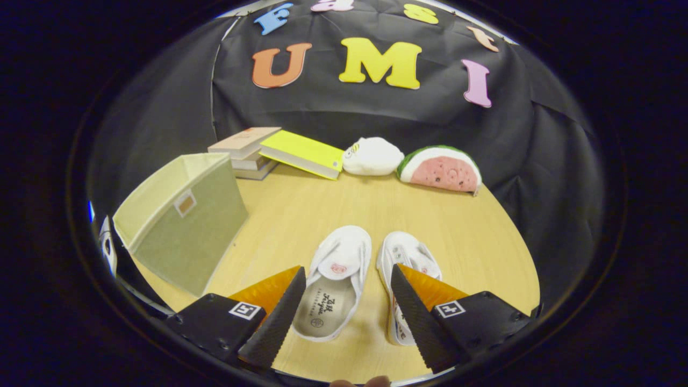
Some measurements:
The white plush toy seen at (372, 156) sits twenty inches from the camera.
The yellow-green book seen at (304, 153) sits twenty inches from the camera.
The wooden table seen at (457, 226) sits fourteen inches from the camera.
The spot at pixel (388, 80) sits twenty-one inches from the camera.
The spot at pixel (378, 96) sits twenty-three inches from the camera.
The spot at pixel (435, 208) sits sixteen inches from the camera.
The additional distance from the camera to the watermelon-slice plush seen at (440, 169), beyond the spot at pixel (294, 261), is seven inches.
